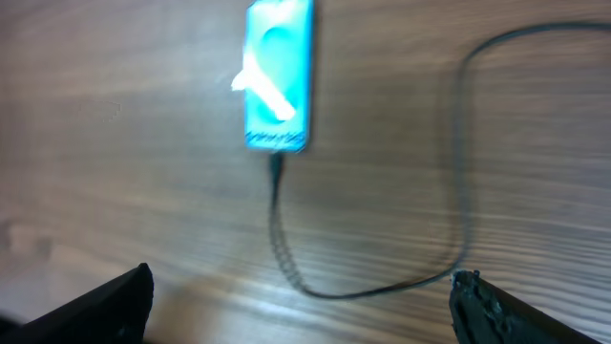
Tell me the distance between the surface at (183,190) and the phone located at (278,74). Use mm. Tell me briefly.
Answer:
Around 189 millimetres.
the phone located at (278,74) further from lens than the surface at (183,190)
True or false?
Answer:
false
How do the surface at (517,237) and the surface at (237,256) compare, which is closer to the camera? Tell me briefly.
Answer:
Looks like the surface at (517,237).
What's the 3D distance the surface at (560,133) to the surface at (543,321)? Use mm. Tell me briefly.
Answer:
That's roughly 225 millimetres.
